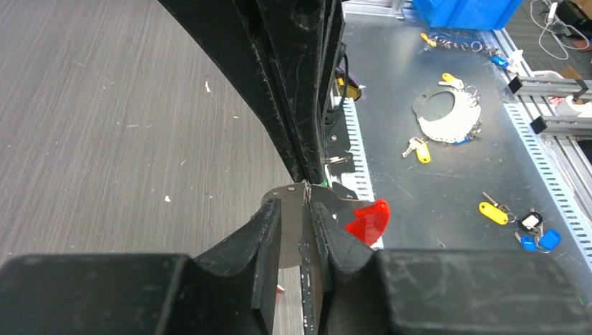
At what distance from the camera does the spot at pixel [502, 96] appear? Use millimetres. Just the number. 669
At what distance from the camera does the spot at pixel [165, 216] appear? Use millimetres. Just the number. 446
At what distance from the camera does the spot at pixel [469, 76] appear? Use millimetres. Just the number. 688
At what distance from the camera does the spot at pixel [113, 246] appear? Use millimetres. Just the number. 416
